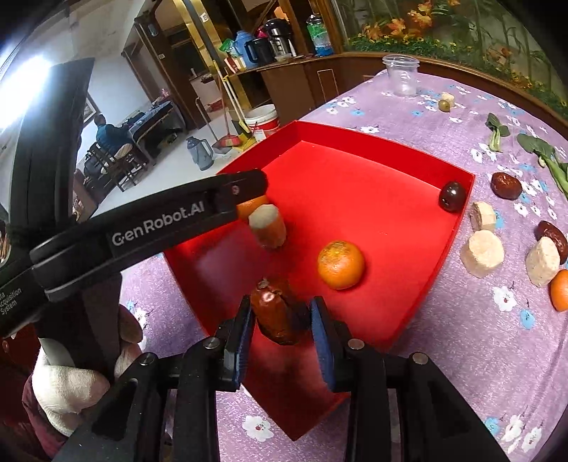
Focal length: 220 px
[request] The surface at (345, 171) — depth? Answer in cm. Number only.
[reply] 21.8
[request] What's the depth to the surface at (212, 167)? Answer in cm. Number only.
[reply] 196.7
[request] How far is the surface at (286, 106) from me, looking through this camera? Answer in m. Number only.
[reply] 1.417
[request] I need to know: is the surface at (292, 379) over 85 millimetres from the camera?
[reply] yes
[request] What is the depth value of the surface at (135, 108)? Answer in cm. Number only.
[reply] 306.5
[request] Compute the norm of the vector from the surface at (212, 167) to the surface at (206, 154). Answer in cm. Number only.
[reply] 14.3
